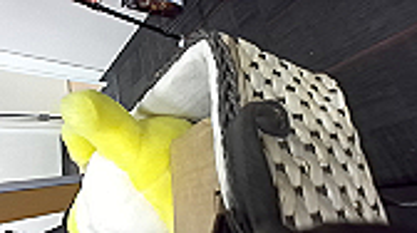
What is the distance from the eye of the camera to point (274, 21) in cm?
89.3
